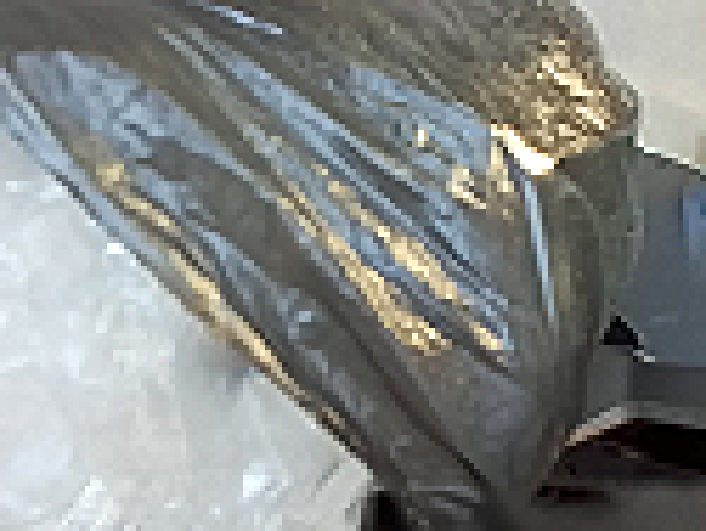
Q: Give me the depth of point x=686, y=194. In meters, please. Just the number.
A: 0.616
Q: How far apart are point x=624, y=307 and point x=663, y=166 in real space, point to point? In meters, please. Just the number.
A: 0.185
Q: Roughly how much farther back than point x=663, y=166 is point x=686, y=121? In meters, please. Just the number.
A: 0.422
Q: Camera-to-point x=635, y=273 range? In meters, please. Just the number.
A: 0.567
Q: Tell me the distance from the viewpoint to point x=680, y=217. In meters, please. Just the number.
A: 0.608
